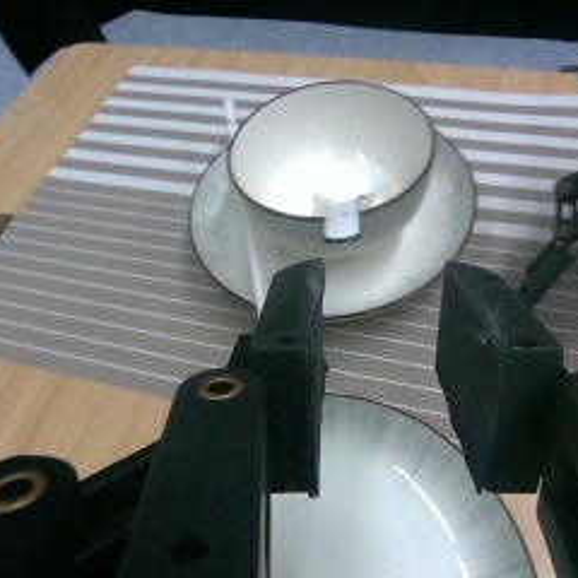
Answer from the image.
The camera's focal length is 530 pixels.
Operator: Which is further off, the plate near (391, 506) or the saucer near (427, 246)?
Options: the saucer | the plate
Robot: the saucer
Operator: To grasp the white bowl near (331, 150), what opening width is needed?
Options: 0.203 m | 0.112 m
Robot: 0.112 m
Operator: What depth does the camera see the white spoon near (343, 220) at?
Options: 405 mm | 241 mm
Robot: 241 mm
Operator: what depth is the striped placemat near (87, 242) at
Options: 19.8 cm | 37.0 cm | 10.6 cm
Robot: 37.0 cm
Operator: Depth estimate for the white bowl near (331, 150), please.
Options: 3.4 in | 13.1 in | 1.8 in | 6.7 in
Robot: 13.1 in
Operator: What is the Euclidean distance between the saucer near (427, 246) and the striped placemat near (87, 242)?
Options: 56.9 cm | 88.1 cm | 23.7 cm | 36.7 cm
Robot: 23.7 cm
